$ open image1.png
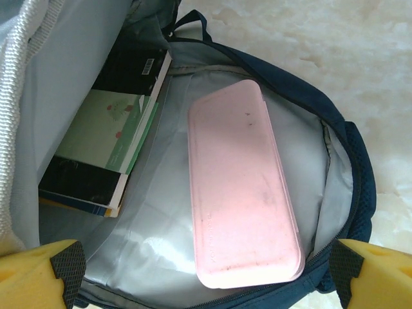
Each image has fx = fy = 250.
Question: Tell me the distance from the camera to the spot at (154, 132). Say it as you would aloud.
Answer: three hundred forty-five millimetres

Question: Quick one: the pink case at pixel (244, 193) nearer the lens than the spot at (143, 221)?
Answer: yes

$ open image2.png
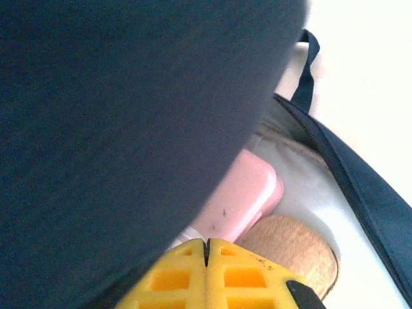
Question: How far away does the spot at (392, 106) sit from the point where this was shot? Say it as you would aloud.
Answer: two hundred six millimetres

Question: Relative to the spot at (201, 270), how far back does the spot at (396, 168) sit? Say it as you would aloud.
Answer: one hundred twenty-four millimetres

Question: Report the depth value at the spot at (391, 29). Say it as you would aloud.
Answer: two hundred twenty-four millimetres

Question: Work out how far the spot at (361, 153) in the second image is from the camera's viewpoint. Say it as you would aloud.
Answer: two hundred seven millimetres

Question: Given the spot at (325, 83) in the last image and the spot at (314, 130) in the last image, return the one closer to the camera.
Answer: the spot at (314, 130) in the last image

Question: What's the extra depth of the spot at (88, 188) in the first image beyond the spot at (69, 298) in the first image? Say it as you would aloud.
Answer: one hundred ninety-three millimetres

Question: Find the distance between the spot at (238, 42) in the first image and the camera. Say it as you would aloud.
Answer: three hundred sixty-four millimetres

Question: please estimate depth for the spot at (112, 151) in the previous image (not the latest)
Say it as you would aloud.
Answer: two hundred eighty-five millimetres

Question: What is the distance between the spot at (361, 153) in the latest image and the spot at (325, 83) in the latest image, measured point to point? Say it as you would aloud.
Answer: seventy-seven millimetres

